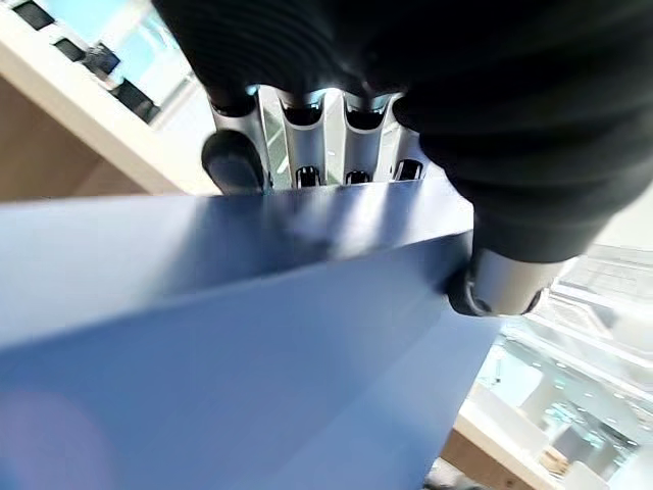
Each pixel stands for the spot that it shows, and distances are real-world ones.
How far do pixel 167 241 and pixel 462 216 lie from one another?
0.301 feet

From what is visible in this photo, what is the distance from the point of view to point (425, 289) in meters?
0.100

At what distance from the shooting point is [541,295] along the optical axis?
3.93 inches

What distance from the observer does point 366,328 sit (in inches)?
3.50

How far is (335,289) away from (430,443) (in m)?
0.152

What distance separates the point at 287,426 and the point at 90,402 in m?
0.049

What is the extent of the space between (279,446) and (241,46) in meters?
0.095

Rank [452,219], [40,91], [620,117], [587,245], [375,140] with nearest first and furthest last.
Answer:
[620,117] < [587,245] < [452,219] < [375,140] < [40,91]

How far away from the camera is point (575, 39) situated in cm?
3.8

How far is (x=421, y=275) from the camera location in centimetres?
9.5

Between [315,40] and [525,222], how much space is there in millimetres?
53

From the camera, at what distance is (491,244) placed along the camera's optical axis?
3.01 inches

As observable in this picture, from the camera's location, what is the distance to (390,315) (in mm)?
94

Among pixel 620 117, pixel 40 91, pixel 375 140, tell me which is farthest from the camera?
pixel 40 91

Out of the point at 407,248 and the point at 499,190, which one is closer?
the point at 499,190

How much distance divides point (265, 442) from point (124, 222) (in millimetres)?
61

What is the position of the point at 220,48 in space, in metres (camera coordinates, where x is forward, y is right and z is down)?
(0.066, -0.023, -0.044)

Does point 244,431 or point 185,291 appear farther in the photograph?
point 244,431

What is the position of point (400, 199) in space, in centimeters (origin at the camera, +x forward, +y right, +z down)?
(11.7, 2.5, -2.3)

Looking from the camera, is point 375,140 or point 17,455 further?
point 375,140

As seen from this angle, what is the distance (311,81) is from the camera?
0.250 ft

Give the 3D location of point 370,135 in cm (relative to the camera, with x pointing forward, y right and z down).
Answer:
(13.0, 1.5, -5.2)

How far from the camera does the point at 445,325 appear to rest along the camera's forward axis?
12.2 cm
